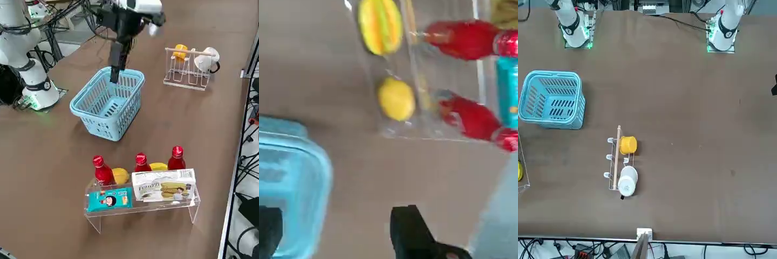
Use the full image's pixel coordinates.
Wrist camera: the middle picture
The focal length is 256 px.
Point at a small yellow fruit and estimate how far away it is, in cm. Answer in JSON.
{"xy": [396, 98], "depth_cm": 47.5}
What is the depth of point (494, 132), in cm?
32.5
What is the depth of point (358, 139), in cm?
55.4
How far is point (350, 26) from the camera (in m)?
0.466
